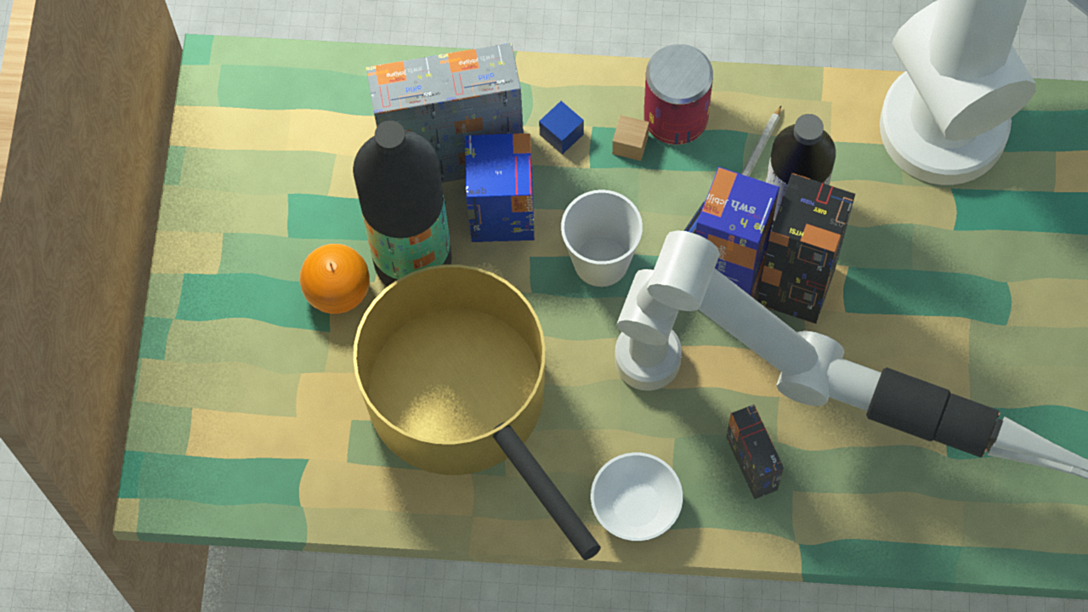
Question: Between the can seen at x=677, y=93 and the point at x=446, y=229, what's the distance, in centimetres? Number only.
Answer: 29

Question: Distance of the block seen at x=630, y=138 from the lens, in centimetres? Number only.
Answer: 250

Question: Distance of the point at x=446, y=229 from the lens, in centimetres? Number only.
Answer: 240

